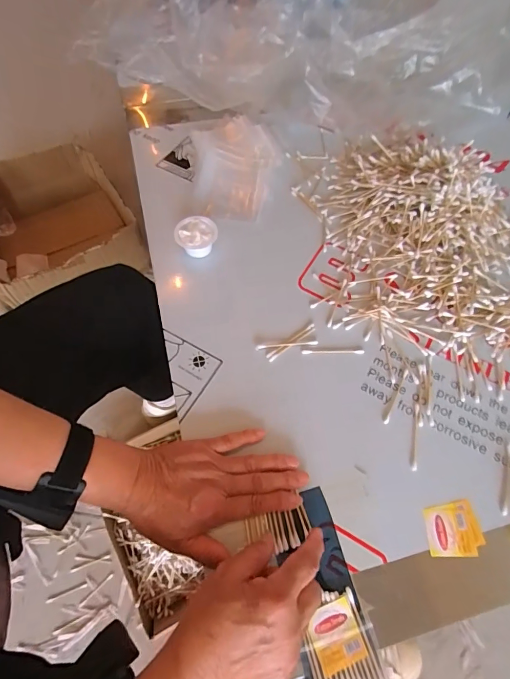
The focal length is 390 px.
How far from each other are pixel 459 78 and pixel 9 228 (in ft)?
3.617

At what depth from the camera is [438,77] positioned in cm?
59.8

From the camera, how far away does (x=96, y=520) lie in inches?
29.68

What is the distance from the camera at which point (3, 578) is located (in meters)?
0.360

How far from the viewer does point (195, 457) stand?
0.365 metres

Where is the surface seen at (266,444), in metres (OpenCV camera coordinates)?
(0.011, 0.107, 0.395)

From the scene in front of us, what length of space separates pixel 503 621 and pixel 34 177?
151.4cm

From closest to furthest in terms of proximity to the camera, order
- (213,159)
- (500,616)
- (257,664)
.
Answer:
(257,664), (213,159), (500,616)

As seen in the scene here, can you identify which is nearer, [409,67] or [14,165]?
[409,67]

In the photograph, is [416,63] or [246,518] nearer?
[246,518]

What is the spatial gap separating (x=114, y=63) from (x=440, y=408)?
0.805 m

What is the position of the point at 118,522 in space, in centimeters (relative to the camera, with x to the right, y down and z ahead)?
(-24.8, 33.3, 70.3)

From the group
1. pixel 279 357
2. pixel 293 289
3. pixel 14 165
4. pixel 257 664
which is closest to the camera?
pixel 257 664

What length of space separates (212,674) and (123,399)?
0.653 m

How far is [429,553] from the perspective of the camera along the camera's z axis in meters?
0.354

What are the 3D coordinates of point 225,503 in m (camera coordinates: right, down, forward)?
(-0.027, 0.146, 0.343)

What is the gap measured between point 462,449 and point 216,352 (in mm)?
280

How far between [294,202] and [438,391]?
31.4 centimetres

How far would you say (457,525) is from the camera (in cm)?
36.5

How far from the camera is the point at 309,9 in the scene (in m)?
0.656

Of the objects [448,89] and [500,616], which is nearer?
[448,89]

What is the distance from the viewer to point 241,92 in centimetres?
64.0

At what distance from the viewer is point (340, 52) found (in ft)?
2.128
